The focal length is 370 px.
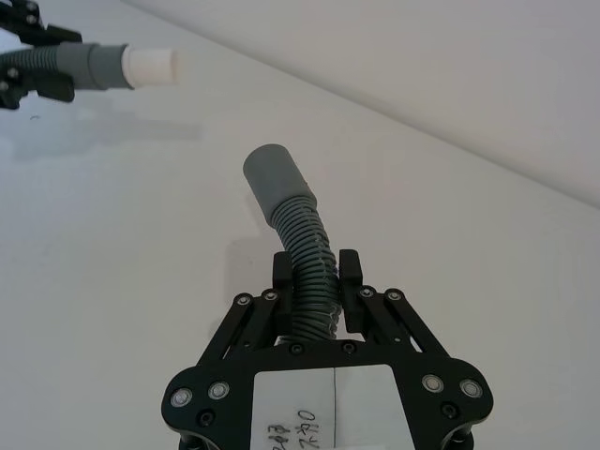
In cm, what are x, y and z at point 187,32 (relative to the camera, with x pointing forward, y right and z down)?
(41.3, -12.9, -21.8)

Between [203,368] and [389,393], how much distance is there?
5.5 cm

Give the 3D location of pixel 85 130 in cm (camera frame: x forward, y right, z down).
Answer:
(31.2, -18.5, -8.1)

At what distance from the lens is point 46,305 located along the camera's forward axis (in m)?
0.224

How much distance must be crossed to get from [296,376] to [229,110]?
284 millimetres

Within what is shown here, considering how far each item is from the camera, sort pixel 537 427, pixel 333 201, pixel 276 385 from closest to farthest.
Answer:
pixel 276 385, pixel 537 427, pixel 333 201

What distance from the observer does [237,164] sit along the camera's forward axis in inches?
11.96

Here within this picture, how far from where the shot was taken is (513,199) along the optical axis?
0.988ft

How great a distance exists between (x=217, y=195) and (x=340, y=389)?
0.680 ft

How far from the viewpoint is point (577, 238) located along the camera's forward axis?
285 mm

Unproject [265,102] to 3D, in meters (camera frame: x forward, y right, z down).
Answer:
(0.351, -0.034, -0.117)

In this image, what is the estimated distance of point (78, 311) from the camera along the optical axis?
0.731 feet

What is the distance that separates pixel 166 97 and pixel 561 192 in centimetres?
36.5

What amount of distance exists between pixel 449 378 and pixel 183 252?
7.54 inches

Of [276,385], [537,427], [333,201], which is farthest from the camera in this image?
[333,201]

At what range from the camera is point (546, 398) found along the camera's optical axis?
0.701 feet

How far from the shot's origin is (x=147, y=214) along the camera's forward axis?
26.8cm

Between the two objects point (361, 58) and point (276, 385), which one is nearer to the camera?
point (276, 385)

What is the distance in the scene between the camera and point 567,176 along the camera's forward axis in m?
0.316

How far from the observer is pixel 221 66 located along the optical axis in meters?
0.379

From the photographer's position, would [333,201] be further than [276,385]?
Yes

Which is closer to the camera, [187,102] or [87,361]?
[87,361]

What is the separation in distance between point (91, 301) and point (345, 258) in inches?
6.53
